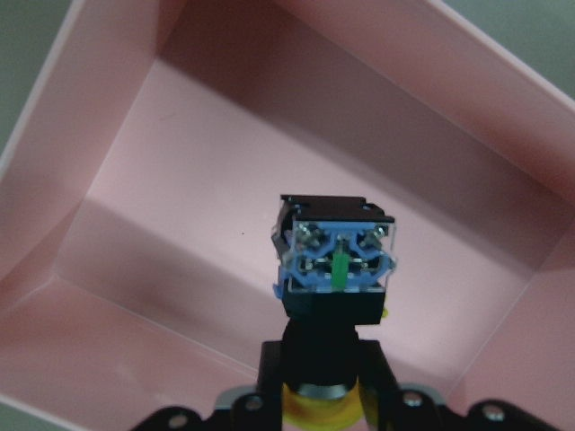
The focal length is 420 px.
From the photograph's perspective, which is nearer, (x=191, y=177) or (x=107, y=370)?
(x=107, y=370)

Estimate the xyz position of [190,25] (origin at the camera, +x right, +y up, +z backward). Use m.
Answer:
(-0.058, 0.113, -0.246)

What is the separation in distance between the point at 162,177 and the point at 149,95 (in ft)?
0.16

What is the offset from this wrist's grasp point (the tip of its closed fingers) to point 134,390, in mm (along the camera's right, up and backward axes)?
(-96, -37, -67)

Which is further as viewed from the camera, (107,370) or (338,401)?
(107,370)

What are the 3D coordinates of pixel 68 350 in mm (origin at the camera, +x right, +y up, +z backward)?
(-120, -73, -226)

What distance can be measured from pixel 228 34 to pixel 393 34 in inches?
4.02

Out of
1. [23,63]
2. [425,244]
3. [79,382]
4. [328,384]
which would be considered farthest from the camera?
[425,244]

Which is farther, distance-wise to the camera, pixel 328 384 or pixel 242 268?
pixel 242 268

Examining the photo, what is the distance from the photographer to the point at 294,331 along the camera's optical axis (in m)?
0.14

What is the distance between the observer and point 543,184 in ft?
0.94

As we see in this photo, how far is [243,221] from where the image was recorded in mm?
275

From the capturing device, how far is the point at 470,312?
12.04 inches

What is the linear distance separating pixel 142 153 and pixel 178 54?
0.209ft

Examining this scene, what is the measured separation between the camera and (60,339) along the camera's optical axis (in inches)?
9.05

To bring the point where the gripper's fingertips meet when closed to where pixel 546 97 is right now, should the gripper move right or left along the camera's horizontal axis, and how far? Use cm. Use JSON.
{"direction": "right", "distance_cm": 9.3}

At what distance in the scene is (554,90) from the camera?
16.3cm

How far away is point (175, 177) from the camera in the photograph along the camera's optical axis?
265 mm

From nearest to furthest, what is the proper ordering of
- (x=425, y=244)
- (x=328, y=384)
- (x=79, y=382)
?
(x=328, y=384) → (x=79, y=382) → (x=425, y=244)

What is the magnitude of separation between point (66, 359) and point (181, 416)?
149mm

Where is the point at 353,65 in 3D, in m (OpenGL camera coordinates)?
(0.040, 0.094, -0.259)

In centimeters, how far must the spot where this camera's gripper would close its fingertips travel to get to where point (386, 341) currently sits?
16.0

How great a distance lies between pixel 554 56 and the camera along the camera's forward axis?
10.52 inches

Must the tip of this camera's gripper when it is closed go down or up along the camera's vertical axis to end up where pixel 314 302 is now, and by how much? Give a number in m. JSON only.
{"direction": "up", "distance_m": 0.030}

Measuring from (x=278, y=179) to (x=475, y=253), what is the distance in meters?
0.15

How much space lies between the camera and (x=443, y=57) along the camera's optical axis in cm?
18.9

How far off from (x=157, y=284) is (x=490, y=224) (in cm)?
23.2
